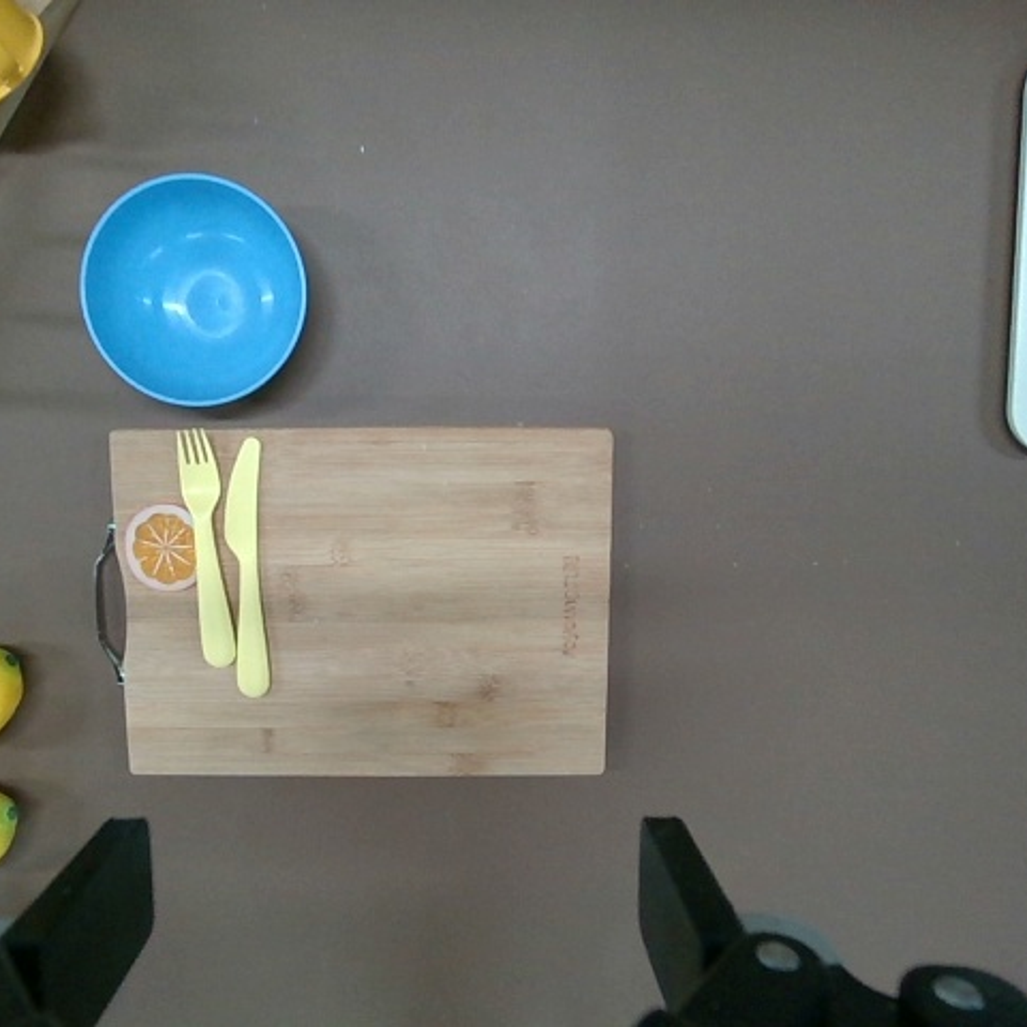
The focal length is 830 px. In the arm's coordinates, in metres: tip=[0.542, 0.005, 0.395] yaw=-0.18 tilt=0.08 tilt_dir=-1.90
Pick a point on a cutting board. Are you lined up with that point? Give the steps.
Cutting board: pixel (435, 557)
Where the gripper would land: (441, 520)
Error right in the picture ≈ -0.005 m
Error up in the picture ≈ -0.025 m
Picture right, in the arm's axes = (cos(yaw), sin(yaw)) = (cos(-0.18), sin(-0.18)) = (0.984, -0.179)
Picture up, in the arm's axes = (-sin(yaw), cos(yaw)) = (0.179, 0.984)
Move = error right × picture right + error up × picture up = -0.005 × (0.984, -0.179) + (-0.025) × (0.179, 0.984) = (-0.009, -0.024) m
Target = tip + move = (0.542, 0.005) + (-0.009, -0.024) = (0.533, -0.019) m
Length of the move = √((-0.009)² + (-0.024)²) = 0.026 m
Lined up (within 0.02 m)? 0.026 ≥ 0.02, so no
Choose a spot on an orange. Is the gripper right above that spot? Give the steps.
Orange: pixel (159, 535)
Where the gripper would land: (441, 520)
Error right in the picture ≈ -0.187 m
Error up in the picture ≈ -0.008 m
Picture right, in the arm's axes = (cos(yaw), sin(yaw)) = (cos(-0.18), sin(-0.18)) = (0.984, -0.179)
Picture up, in the arm's axes = (-sin(yaw), cos(yaw)) = (0.179, 0.984)
Move = error right × picture right + error up × picture up = -0.187 × (0.984, -0.179) + (-0.008) × (0.179, 0.984) = (-0.185, 0.026) m
Target = tip + move = (0.542, 0.005) + (-0.185, 0.026) = (0.357, 0.031) m
Length of the move = √((-0.185)² + 0.026²) = 0.187 m
Lined up (within 0.02 m)? 0.187 ≥ 0.02, so no
